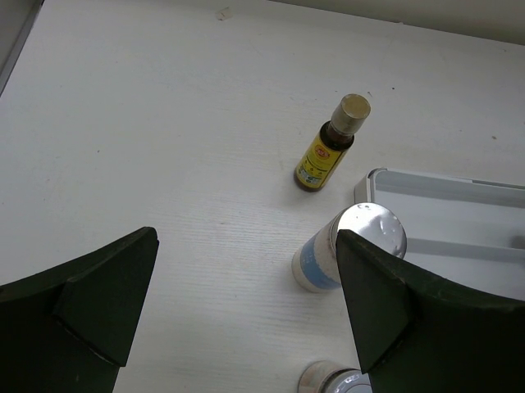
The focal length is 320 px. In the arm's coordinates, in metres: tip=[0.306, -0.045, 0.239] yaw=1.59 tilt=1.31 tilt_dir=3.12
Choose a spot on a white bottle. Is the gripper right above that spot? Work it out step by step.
White bottle: at (323, 252)
Spot straight below the gripper: (219, 297)
Gap right in the image ≈ 0.080 m
Gap up in the image ≈ 0.024 m
Image right, in the arm's axes = (cos(yaw), sin(yaw)) = (cos(1.59), sin(1.59)) = (-0.019, 1.000)
Image up, in the arm's axes = (-sin(yaw), cos(yaw)) = (-1.000, -0.019)
Move = gap right · image right + gap up · image up = 0.080 · (-0.019, 1.000) + 0.024 · (-1.000, -0.019) = (-0.026, 0.080) m
New position = tip + move = (0.306, -0.045) + (-0.026, 0.080) = (0.280, 0.035) m
Length of the move = √((-0.026)² + 0.080²) = 0.084 m
Lined up (within 0.02 m)? 0.084 ≥ 0.02, so no
